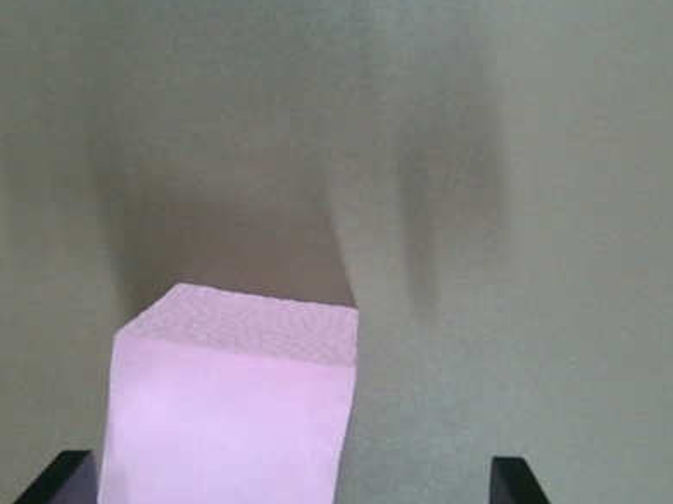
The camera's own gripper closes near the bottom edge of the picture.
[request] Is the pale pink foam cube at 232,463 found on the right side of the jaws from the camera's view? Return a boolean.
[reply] False
